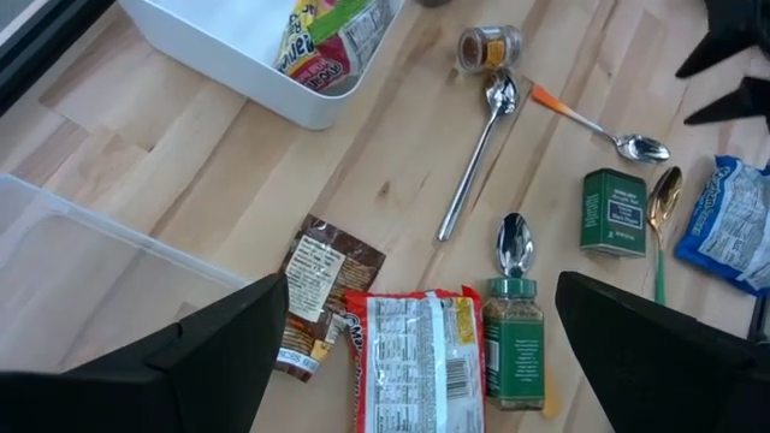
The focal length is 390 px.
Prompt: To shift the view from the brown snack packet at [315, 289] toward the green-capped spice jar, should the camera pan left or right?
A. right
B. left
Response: A

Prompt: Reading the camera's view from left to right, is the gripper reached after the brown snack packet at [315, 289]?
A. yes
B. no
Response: A

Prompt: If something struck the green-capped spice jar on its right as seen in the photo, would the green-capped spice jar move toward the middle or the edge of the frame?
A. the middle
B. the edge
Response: A

